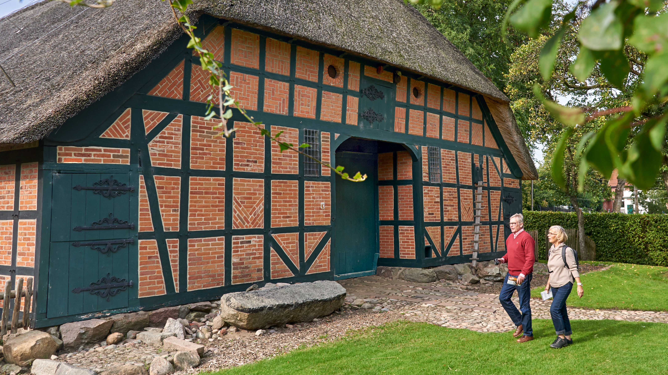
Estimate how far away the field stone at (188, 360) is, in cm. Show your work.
Opposite edges: (173, 360), (200, 360)
Actual size ≈ 28.8 cm
Size in the image = 200 − 173 = 27 px
Focal length ≈ 540 px
Distance = focal length × actual size ÷ size in the image = 540 × 28.8 ÷ 27 = 576.0 cm
